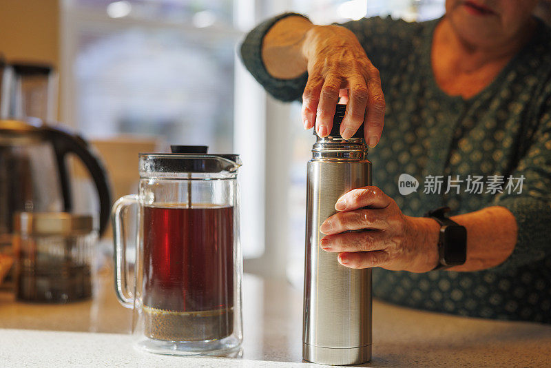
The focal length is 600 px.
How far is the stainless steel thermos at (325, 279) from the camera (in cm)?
58.0
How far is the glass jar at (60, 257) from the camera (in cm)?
92.5
